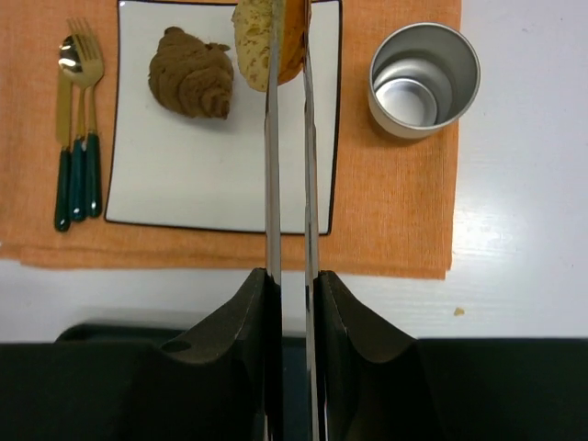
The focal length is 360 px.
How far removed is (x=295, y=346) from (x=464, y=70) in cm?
27.6

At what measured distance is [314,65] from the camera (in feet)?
1.09

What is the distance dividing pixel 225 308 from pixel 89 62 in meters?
0.36

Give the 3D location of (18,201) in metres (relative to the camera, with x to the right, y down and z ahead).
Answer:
(-0.278, -0.023, 0.352)

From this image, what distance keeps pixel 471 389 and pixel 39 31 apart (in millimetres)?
483

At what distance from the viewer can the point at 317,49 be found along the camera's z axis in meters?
0.33

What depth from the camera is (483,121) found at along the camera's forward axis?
0.34m

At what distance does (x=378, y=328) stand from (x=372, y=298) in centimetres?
26.6

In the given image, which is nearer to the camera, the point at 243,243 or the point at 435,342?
the point at 435,342

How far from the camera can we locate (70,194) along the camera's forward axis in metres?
0.35

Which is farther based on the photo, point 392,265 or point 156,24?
point 156,24

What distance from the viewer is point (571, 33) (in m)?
0.33

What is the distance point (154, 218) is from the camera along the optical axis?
0.34 meters

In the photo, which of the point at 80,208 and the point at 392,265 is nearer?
the point at 392,265

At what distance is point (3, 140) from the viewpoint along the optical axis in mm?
352

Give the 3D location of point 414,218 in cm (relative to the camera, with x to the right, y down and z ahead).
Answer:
(10.3, -0.6, 32.7)

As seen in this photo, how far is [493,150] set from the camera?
1.098ft
